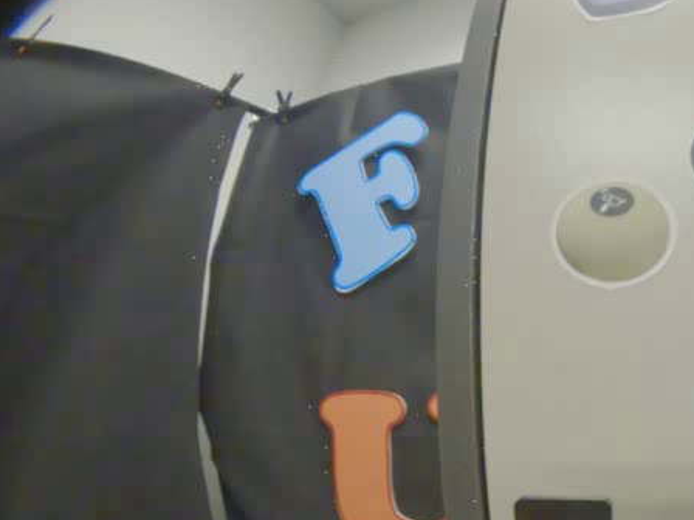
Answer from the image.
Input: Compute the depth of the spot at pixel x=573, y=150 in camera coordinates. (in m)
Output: 0.20
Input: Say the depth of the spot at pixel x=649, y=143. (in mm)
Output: 186
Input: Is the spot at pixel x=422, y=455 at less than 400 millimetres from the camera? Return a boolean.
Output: false
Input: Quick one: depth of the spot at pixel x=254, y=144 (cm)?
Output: 138
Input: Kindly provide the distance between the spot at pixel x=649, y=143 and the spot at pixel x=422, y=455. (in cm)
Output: 76
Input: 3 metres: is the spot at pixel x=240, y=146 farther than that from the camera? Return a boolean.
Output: false
